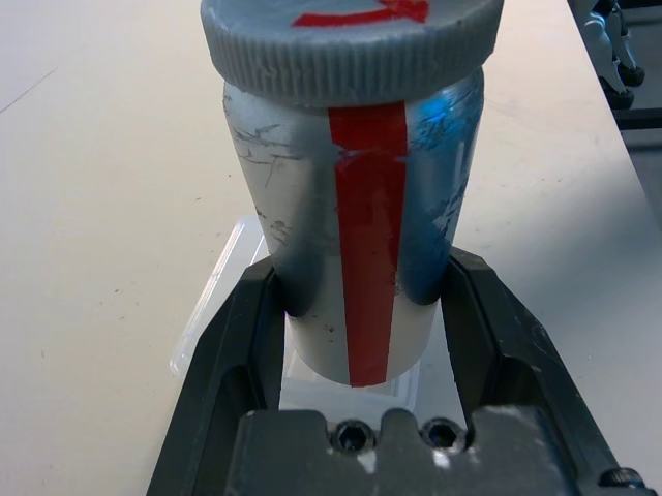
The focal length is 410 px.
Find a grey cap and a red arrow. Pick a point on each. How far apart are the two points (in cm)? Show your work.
Grey cap: pixel (300, 52), depth ≈ 6.7 cm
Red arrow: pixel (355, 20), depth ≈ 6.8 cm
Offset in the image plane ≈ 1.1 cm
Depth offset = 6.8 − 6.7 = 0.1 cm
Straight-line distance = √(offset in the image plane² + depth offset²) = √(1.1² + 0.1²) = 1.1 cm
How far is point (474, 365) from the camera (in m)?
0.098
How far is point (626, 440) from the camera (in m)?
0.174
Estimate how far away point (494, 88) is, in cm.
34.8
